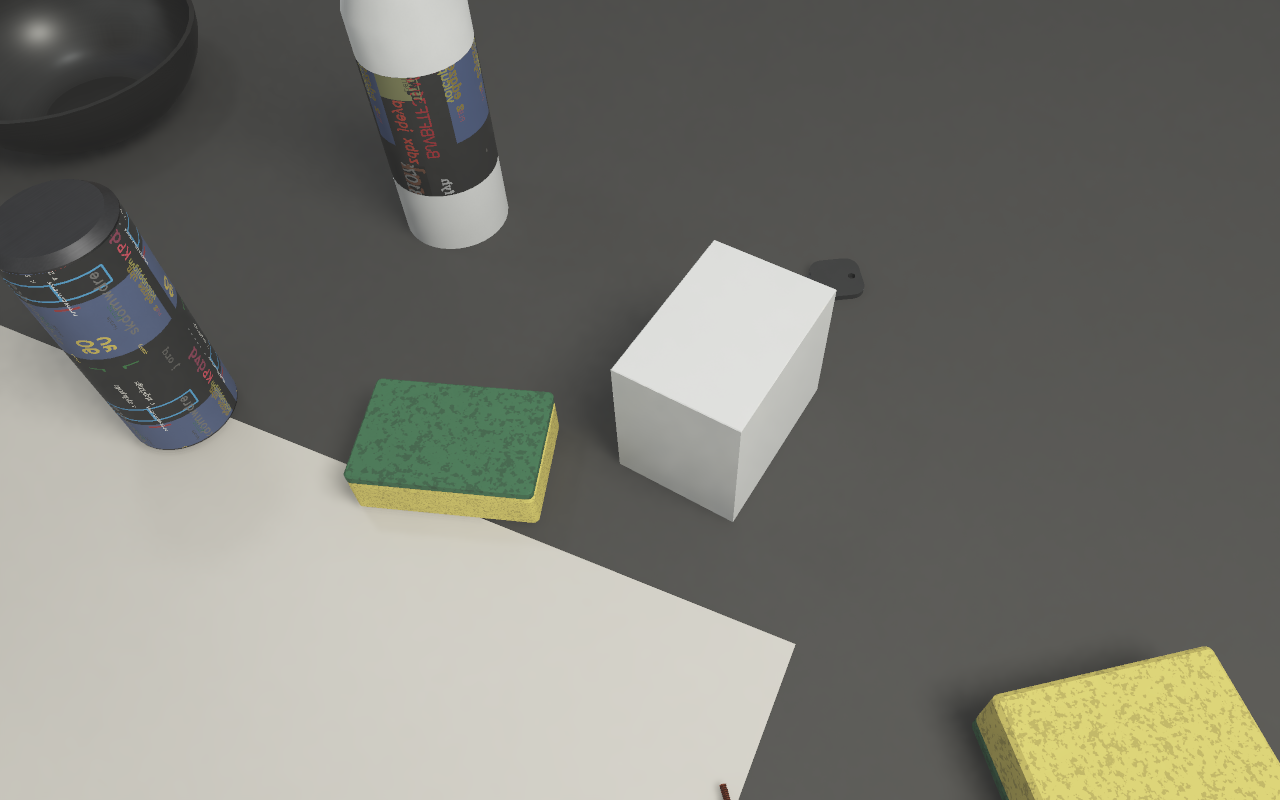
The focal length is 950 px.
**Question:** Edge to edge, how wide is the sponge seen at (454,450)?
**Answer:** 6.1 centimetres

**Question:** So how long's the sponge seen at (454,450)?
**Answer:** 9.0 centimetres

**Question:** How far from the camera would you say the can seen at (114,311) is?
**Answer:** 39.3 centimetres

